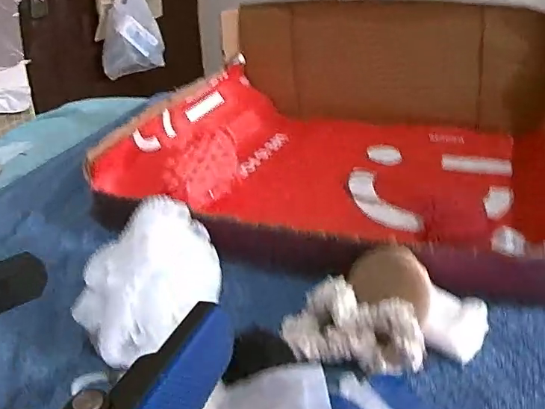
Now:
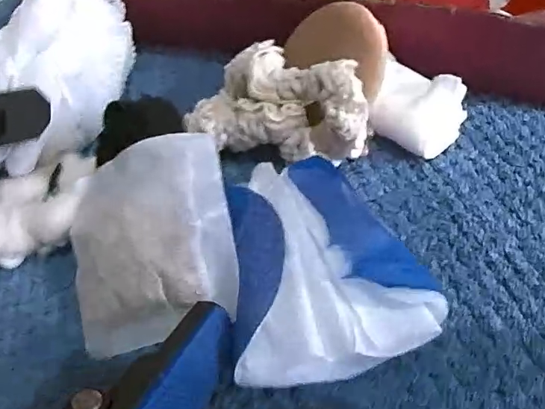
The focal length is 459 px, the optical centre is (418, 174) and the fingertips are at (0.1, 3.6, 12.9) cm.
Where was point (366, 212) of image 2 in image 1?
[428, 407]
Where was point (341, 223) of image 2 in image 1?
out of view
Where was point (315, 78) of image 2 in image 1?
[385, 318]
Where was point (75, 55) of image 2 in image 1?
[188, 290]
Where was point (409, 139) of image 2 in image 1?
[450, 350]
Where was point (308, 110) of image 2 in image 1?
[379, 335]
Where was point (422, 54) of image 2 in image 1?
[454, 282]
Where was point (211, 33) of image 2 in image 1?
[281, 255]
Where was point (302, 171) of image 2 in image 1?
[381, 383]
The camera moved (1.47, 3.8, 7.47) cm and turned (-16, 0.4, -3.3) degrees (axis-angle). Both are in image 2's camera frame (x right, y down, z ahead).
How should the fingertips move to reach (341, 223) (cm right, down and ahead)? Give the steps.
Same point in image 1: out of view, so can't triangulate
Depth by eye ≈ 12.7 cm
Right of the camera = (x − centre x) × depth ÷ focal length = (341 − 418) × 12.7 ÷ 459 = -2.1 cm
Down from the camera = (y − centre y) × depth ÷ focal length = (223 − 174) × 12.7 ÷ 459 = 1.4 cm
Offset = (right, down, depth) − fingertips = (-2.1, 1.4, 12.7) − (0.1, 3.6, 12.9) = (-2.2, -2.2, -0.2) cm
Between the fingers? no
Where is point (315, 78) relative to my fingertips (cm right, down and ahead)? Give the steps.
Same point in image 1: (385, 318)
Lens distortion: too large to triangulate
Depth by eye ≈ 15.0 cm
Right of the camera = (x − centre x) × depth ÷ focal length = (315 − 418) × 15.0 ÷ 459 = -3.4 cm
Down from the camera = (y − centre y) × depth ÷ focal length = (78 − 174) × 15.0 ÷ 459 = -3.1 cm
Offset = (right, down, depth) − fingertips = (-3.4, -3.1, 15.0) − (0.1, 3.6, 12.9) = (-3.5, -6.7, 2.1) cm
Between the fingers? no
